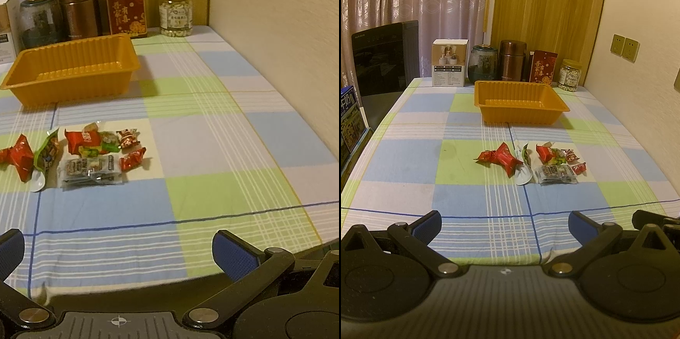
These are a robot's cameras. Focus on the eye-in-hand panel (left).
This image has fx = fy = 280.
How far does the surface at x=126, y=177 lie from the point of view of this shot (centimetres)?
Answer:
approximately 39.8 cm
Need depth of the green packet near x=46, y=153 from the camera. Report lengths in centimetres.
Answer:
approximately 38.8 cm
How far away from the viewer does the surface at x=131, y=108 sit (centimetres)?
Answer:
approximately 52.6 cm
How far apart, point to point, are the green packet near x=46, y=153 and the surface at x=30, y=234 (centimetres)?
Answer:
approximately 12.4 cm
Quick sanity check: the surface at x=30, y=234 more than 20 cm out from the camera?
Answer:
yes
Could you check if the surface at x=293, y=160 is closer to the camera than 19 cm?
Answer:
no
